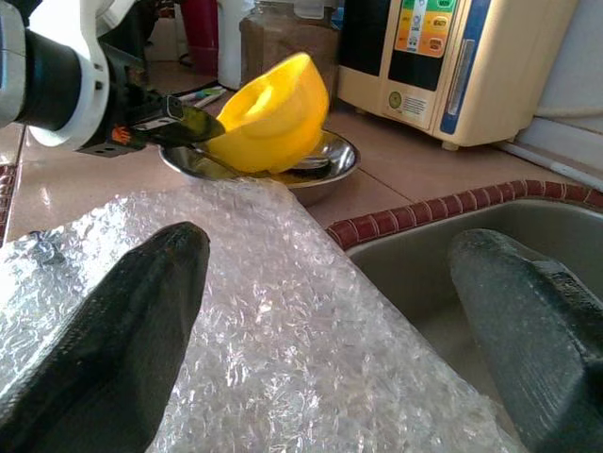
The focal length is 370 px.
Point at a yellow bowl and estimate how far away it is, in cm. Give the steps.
Location: (273, 120)
Opposite edges: (219, 157), (326, 89)
Size in pixels = √((326 − 219)² + (157 − 89)²) = 127 px
Real size ≈ 9.4 cm
Distance from the camera = focal length × real size / size in pixels = 370 × 9.4 / 127 = 27.4 cm
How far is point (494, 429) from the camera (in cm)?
11.5
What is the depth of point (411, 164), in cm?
38.4
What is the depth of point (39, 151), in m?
0.347
